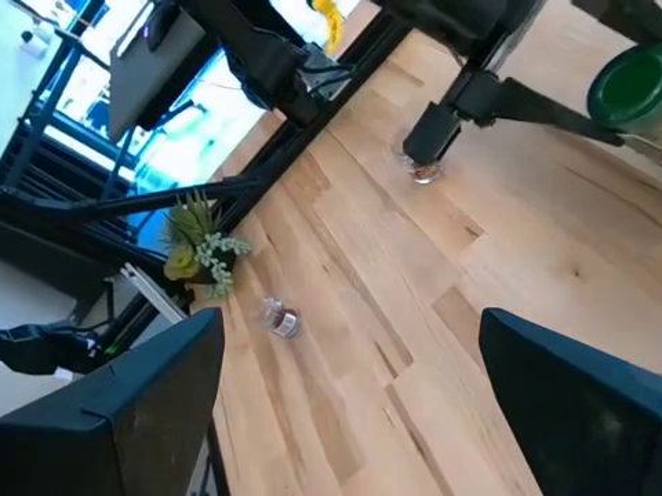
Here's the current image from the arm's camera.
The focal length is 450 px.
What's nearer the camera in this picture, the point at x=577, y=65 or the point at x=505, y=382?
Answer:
The point at x=505, y=382
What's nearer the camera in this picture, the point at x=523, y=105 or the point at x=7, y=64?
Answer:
The point at x=523, y=105
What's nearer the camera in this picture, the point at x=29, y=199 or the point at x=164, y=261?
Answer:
The point at x=29, y=199
